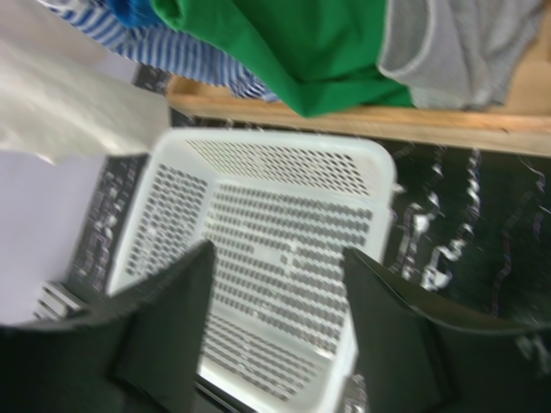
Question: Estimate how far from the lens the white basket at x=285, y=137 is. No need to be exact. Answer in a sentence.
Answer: The camera depth at the white basket at x=285, y=137 is 359 mm.

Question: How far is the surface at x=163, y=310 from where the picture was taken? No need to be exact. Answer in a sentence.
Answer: Judging by eye, the surface at x=163, y=310 is 89 mm from the camera.

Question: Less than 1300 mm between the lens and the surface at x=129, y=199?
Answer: Yes

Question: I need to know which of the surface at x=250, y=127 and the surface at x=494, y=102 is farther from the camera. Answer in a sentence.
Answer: Of the surface at x=250, y=127 and the surface at x=494, y=102, the one with the larger depth is the surface at x=250, y=127.

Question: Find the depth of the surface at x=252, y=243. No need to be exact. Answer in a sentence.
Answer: In this image, the depth of the surface at x=252, y=243 is roughly 472 mm.

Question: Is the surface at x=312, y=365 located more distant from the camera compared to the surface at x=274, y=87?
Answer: Yes

